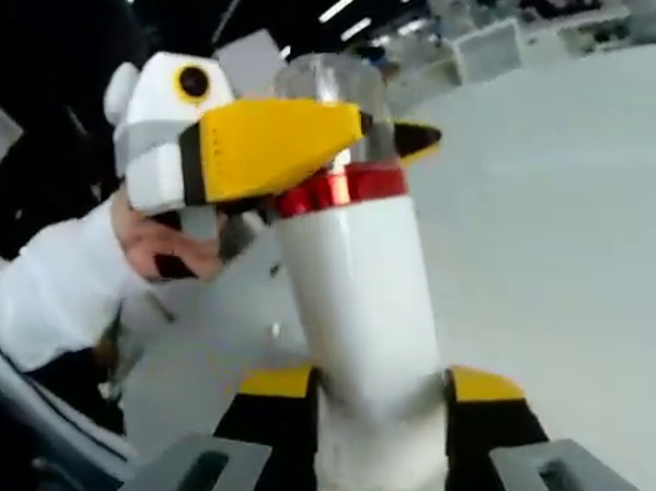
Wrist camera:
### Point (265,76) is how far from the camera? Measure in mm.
4069mm.

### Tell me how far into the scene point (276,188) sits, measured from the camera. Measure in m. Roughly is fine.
0.09m.

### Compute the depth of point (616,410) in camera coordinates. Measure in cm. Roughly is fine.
8cm.

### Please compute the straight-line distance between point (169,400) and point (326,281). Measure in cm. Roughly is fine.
36cm.

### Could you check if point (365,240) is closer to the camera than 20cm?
Yes.

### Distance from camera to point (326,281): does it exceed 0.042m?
Yes.

